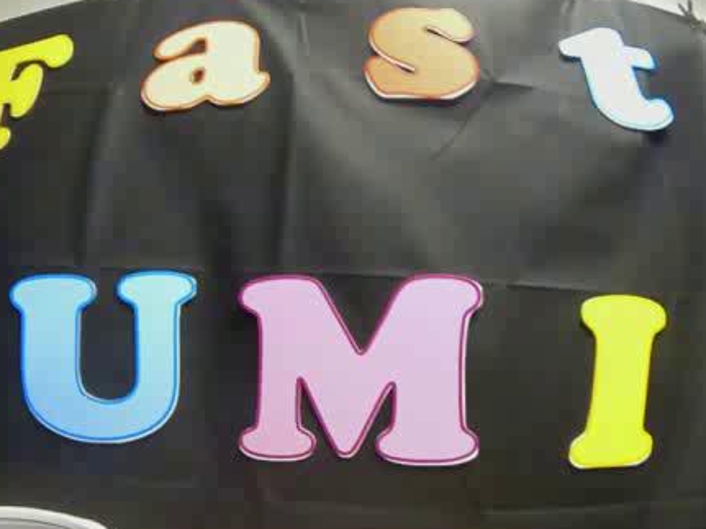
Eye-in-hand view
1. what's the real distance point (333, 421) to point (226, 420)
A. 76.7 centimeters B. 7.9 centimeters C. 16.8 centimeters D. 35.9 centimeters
C. 16.8 centimeters
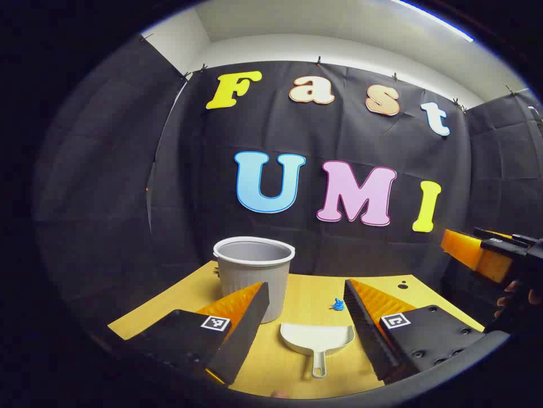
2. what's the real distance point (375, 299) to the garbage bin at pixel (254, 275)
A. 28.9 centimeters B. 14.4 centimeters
A. 28.9 centimeters
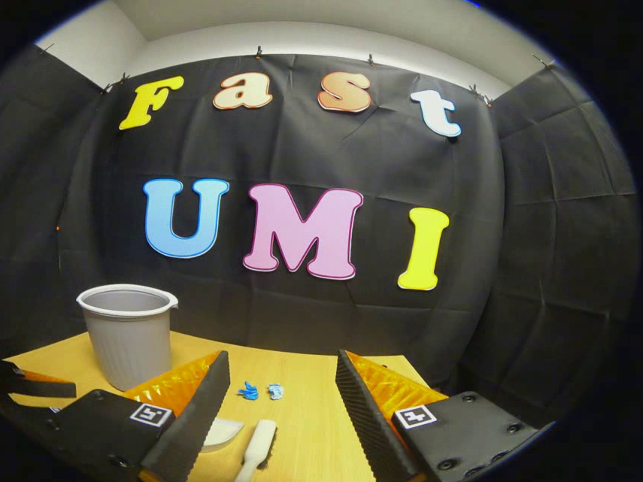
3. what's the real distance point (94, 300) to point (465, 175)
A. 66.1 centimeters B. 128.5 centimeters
B. 128.5 centimeters
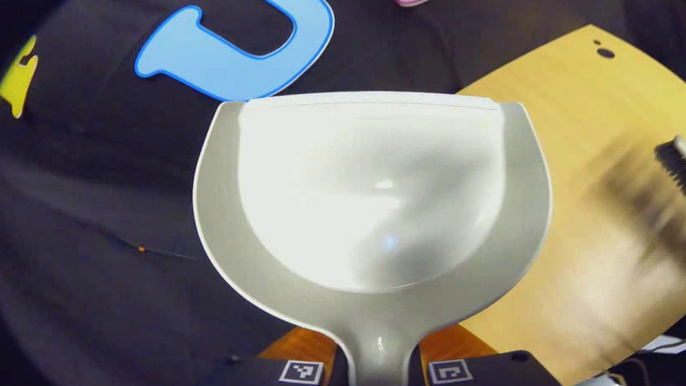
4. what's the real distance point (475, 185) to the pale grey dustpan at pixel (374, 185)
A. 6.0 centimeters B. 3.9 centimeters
A. 6.0 centimeters
